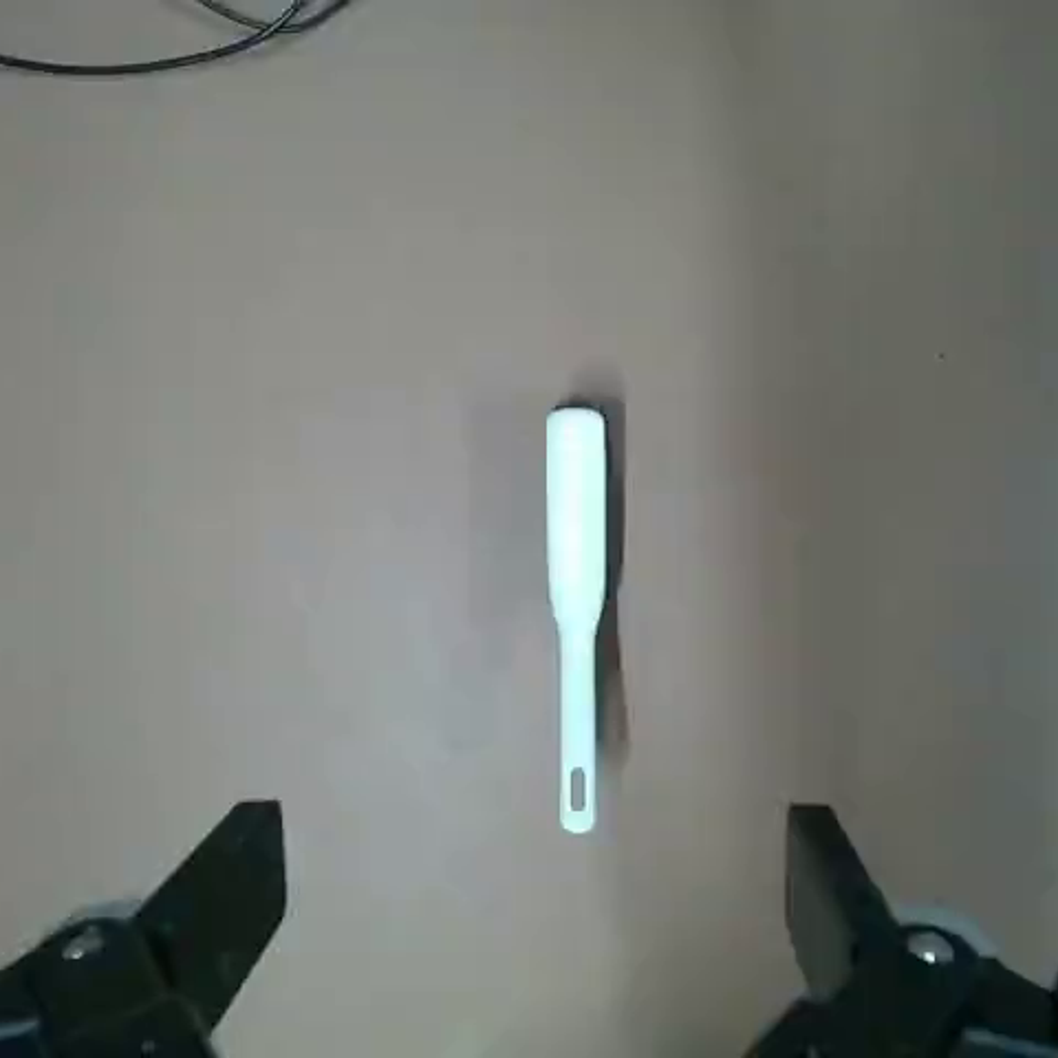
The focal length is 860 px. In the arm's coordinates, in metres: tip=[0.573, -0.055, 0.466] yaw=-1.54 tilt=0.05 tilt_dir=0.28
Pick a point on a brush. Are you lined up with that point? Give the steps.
Brush: at (576, 607)
Spot straight below the gripper: (591, 569)
Error right in the image ≈ -0.011 m
Error up in the image ≈ -0.026 m
Image right, in the arm's axes = (cos(yaw), sin(yaw)) = (cos(-1.54), sin(-1.54)) = (0.031, -1.000)
Image up, in the arm's axes = (-sin(yaw), cos(yaw)) = (1.000, 0.031)
Move = error right * image right + error up * image up = -0.011 * (0.031, -1.000) + (-0.026) * (1.000, 0.031) = (-0.026, 0.010) m
New position = tip + move = (0.573, -0.055) + (-0.026, 0.010) = (0.547, -0.045) m
Distance to move = sqrt((-0.026)^2 + 0.010^2) = 0.028 m
Lined up (within 0.02 m)? 0.028 >= 0.02, so no
